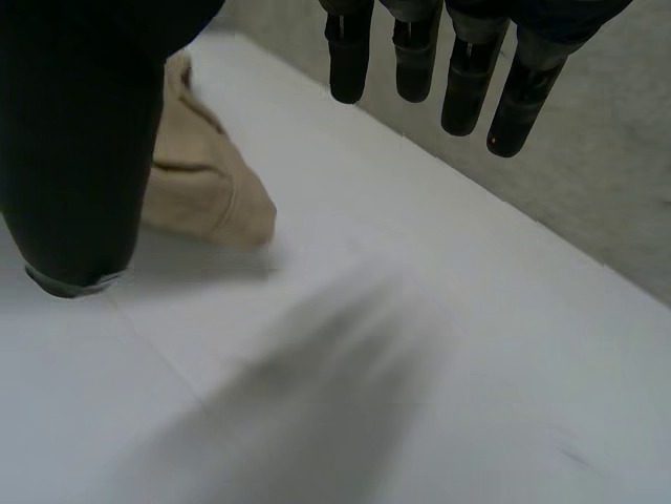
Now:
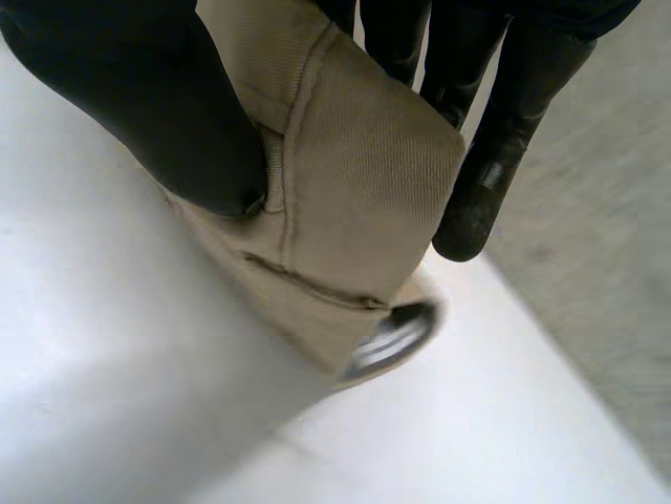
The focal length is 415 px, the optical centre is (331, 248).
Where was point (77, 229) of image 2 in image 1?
out of view
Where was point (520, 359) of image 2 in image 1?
[516, 250]
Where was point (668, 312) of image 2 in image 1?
[653, 155]
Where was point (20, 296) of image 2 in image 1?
out of view
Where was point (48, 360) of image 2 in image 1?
out of view
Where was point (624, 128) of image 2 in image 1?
out of view
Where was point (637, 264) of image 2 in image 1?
[607, 117]
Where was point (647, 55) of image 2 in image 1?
out of view
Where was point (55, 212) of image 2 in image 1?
out of view
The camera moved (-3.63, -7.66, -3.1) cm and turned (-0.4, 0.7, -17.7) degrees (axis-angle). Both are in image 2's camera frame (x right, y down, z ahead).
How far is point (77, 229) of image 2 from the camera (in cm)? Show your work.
Same point in image 1: out of view, so can't triangulate
Depth ~ 26.6 cm
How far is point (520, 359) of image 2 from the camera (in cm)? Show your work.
Same point in image 1: (516, 250)
Lens distortion: small
Without the rotation = (516, 250) rotated by (0.4, -0.7, 17.7) degrees = (501, 302)
Shift in y = 302 - 359 = -57 px
Pixels from centre = 302 - 248 = 54 px
Depth = (focal length * move down - pixels from centre * move ahead) / shift = (415 * (-7.66) - 54 * (-3.1)) / (-57) = (-3178.9 - (-167.4)) / (-57) = -3011.5 / (-57) = 52.8 cm
